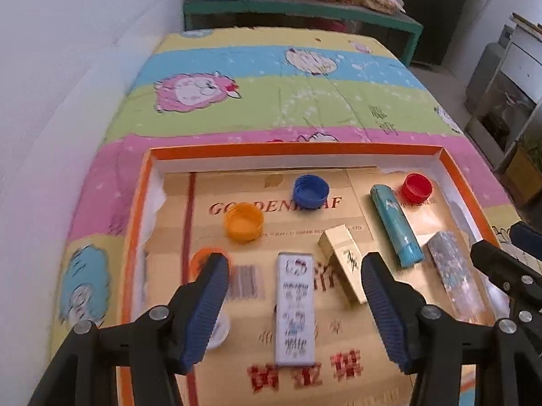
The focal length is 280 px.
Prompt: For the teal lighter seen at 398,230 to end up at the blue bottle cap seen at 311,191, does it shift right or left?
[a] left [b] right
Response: [a]

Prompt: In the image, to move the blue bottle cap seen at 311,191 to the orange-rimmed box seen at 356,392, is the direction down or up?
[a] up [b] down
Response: [b]

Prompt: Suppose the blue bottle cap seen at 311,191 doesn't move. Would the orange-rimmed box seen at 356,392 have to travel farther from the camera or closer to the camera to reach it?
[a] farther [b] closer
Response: [a]

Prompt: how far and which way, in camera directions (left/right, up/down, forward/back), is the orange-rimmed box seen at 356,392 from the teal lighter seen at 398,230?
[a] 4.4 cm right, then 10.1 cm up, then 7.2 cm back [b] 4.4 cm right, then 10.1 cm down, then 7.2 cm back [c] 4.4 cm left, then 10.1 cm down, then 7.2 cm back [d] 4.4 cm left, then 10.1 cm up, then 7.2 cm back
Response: [c]

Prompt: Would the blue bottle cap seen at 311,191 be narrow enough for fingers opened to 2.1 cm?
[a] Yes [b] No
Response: [b]

